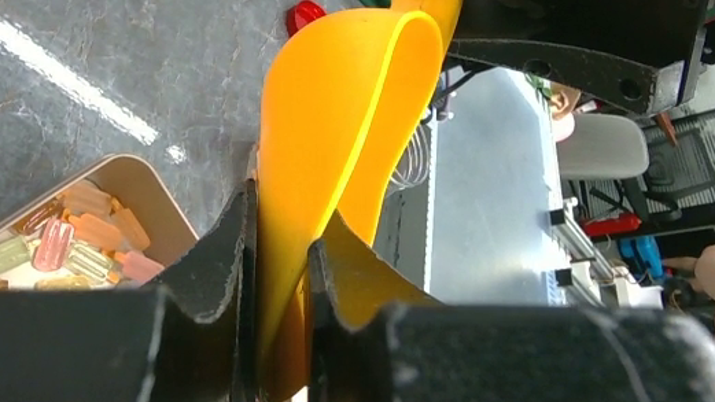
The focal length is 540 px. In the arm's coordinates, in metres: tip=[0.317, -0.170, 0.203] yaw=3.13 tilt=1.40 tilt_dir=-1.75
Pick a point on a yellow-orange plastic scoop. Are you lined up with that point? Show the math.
Yellow-orange plastic scoop: pixel (352, 81)
Where the gripper would land, going straight down: (23, 285)
Gap right in the image ≈ -0.018 m (measured parallel to the ground, though from here the point appears right of the landing spot)
Gap up in the image ≈ 0.012 m
Image right, in the arm's axes = (cos(yaw), sin(yaw)) = (cos(3.13), sin(3.13)) = (-1.000, 0.012)
Image up, in the arm's axes = (-sin(yaw), cos(yaw)) = (-0.012, -1.000)
Move = gap right × image right + gap up × image up = -0.018 × (-1.000, 0.012) + 0.012 × (-0.012, -1.000) = (0.018, -0.012) m
Goal = tip + move = (0.317, -0.170) + (0.018, -0.012) = (0.335, -0.182) m
Distance to move = √(0.018² + (-0.012)²) = 0.022 m
Lined up (within 0.02 m)? 0.022 ≥ 0.02, so no
